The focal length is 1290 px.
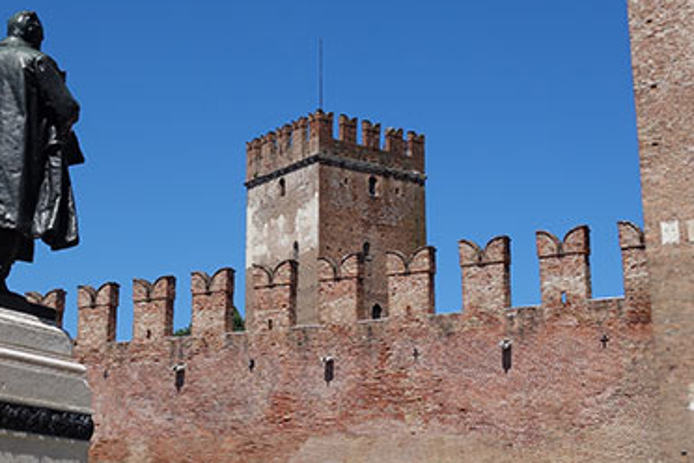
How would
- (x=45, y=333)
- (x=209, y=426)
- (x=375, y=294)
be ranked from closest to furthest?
(x=45, y=333) → (x=209, y=426) → (x=375, y=294)

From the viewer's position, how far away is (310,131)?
44.1 metres

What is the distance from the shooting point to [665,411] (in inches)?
744

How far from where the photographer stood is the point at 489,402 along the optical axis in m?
20.6

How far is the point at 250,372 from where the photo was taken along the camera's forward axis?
75.8 ft

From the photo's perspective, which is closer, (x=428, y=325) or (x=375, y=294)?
(x=428, y=325)

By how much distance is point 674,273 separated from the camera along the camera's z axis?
19286 mm

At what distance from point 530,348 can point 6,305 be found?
14350mm

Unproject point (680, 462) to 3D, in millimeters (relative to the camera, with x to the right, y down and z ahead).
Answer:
(4629, 3198, 18628)

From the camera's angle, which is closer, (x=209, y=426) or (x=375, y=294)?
(x=209, y=426)

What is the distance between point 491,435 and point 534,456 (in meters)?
0.78

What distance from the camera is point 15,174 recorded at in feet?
23.3

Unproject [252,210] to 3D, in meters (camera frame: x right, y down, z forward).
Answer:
(-3.46, -0.79, 47.17)

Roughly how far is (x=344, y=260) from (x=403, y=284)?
1.54 meters

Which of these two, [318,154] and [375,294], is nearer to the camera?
[375,294]

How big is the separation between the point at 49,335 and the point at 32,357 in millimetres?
270

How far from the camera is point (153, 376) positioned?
24.2 m

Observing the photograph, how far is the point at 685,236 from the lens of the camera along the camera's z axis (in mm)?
19325

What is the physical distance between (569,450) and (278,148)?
27.5 m

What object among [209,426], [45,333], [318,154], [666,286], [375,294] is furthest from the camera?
[318,154]

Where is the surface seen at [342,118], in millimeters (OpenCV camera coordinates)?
(-174, -3914, 44699)

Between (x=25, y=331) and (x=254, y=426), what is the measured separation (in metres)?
16.4

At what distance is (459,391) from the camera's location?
20.9 m
